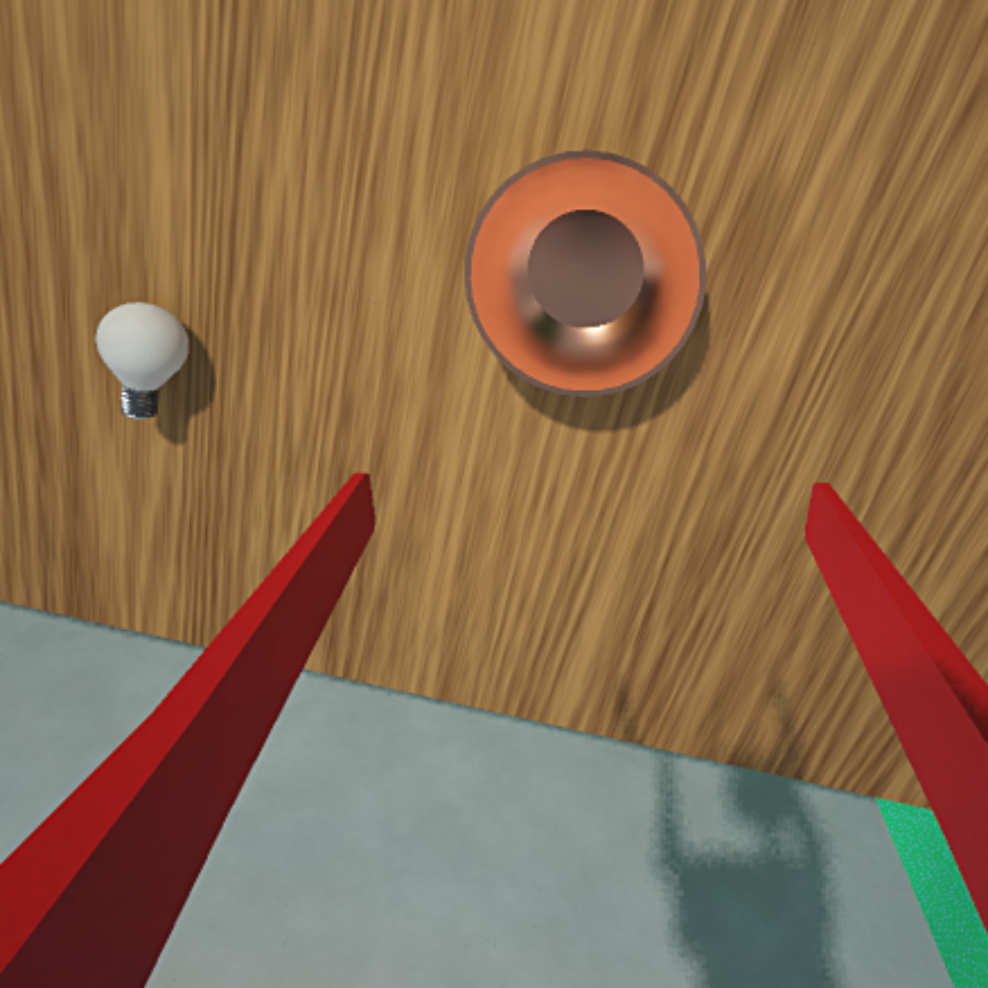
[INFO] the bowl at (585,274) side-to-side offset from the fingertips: Left: 0.4 centimetres.
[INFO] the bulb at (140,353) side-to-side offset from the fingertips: Left: 21.4 centimetres.
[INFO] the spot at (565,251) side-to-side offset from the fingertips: Left: 1.4 centimetres.
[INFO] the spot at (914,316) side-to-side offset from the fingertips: Right: 16.1 centimetres.
